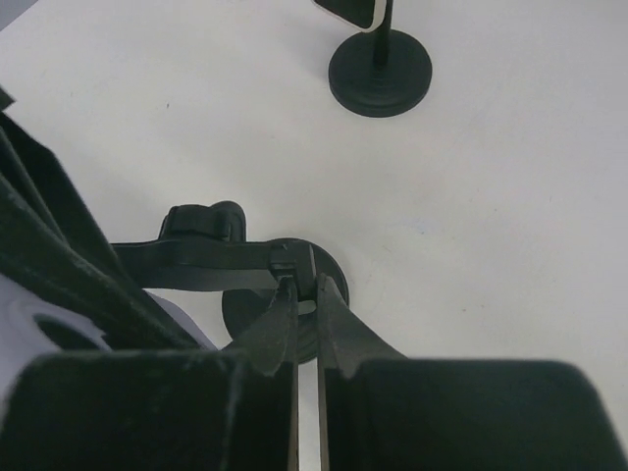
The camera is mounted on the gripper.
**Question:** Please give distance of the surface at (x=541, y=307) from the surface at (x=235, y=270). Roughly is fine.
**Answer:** ~29 centimetres.

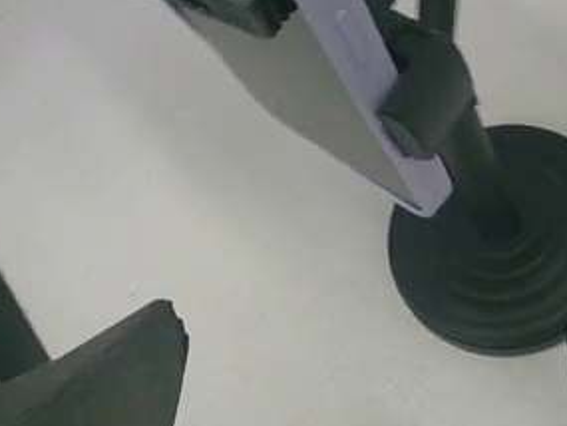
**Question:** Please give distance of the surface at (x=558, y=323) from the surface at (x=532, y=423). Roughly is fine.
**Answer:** ~4 centimetres.

